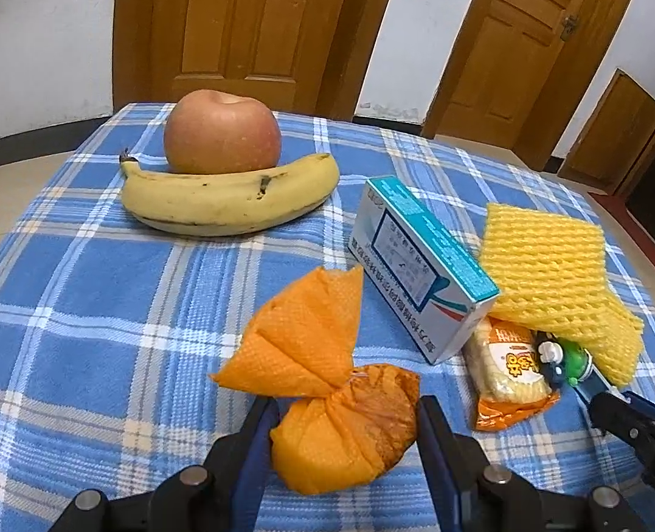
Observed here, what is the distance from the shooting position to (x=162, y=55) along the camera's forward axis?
1.307 meters

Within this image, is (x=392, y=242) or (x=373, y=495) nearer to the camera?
(x=373, y=495)

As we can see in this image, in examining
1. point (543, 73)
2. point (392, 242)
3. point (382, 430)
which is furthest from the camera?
point (543, 73)

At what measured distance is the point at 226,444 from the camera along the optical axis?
0.281 ft

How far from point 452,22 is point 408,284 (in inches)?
62.61

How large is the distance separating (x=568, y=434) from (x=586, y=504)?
0.135 m

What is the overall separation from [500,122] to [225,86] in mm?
1576

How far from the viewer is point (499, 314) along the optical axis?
0.547ft

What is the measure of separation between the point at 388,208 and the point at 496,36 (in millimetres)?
2000

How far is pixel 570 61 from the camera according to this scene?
161.7 centimetres

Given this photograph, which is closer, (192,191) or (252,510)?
(252,510)

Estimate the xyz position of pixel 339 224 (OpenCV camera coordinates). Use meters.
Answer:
(0.007, -0.027, 0.239)

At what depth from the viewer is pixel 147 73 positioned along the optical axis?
1.323 meters

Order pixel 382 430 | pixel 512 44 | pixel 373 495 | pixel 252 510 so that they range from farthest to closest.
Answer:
pixel 512 44 > pixel 373 495 > pixel 382 430 > pixel 252 510

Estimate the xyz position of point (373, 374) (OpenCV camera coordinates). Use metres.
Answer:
(0.015, 0.034, 0.114)

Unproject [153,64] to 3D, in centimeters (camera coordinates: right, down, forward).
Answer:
(-75.1, -88.5, 131.7)

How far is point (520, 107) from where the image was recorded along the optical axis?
1.935 meters

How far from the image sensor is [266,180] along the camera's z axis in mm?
201

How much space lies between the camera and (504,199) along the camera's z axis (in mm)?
323

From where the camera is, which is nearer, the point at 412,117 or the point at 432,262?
the point at 432,262

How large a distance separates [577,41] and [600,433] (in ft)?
7.697

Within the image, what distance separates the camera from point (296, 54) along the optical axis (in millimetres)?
1467

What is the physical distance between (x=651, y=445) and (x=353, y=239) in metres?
0.195
